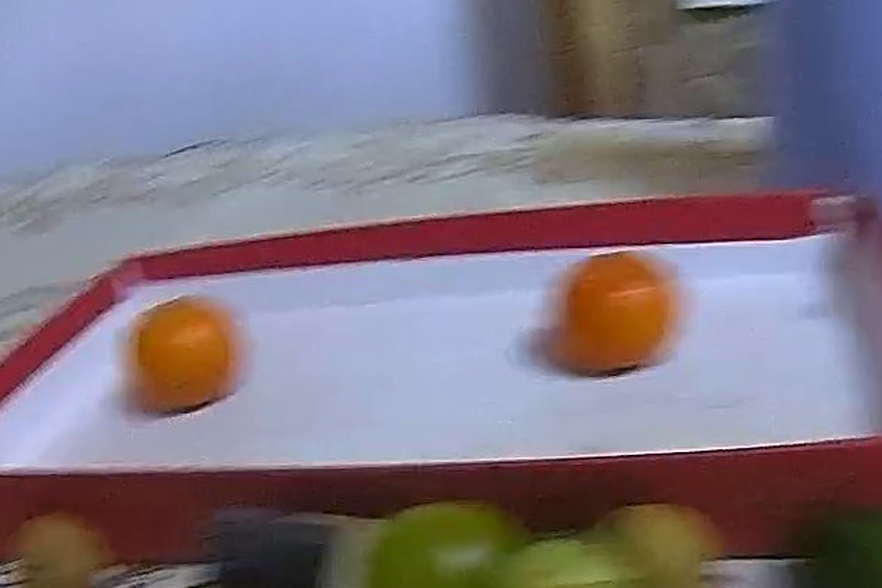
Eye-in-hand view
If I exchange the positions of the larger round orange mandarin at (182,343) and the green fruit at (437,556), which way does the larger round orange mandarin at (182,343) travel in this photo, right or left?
right
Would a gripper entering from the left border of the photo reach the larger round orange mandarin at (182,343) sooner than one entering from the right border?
yes
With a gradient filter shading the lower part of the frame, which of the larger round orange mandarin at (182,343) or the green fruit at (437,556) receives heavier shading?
the green fruit
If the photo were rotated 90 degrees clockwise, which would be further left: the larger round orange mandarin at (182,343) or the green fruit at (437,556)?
the green fruit
